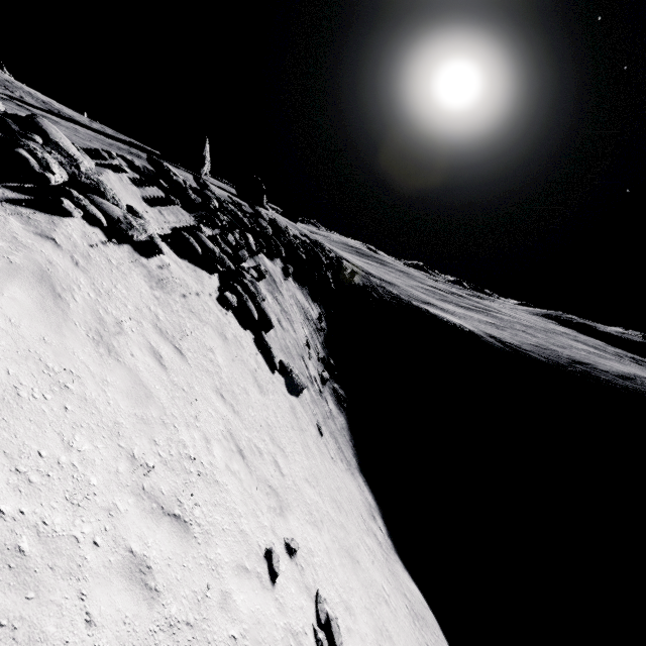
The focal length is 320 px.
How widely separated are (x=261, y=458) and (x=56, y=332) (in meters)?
6.24

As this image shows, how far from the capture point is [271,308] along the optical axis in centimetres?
1847

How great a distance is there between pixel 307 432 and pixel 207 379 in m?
7.25

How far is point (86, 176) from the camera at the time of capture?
8.47 m

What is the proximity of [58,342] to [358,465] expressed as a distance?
17.9 metres

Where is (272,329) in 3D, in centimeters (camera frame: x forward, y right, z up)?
(1722, -272, -35)

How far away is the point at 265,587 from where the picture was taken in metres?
6.19

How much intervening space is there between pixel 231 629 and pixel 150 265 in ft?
28.3

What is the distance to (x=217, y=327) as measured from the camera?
1116 centimetres

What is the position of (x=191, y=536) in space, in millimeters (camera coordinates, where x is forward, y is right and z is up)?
(5129, -2092, -3390)

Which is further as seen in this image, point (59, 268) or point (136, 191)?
point (136, 191)

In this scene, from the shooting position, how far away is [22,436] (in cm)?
359

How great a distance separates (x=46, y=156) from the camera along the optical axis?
24.3 feet

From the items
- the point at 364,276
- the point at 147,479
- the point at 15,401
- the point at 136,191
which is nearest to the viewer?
the point at 15,401

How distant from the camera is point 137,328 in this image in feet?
23.2

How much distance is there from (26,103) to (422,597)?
52.8 metres

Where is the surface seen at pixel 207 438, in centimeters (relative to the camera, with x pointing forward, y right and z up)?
(715, -256, -256)

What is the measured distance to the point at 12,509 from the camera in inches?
123

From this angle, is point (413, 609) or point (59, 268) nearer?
point (59, 268)

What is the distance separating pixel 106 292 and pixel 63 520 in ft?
15.2

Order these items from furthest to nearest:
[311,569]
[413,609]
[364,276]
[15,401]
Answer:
[364,276] > [413,609] > [311,569] > [15,401]

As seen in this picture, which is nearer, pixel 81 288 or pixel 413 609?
pixel 81 288

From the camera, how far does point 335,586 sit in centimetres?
938
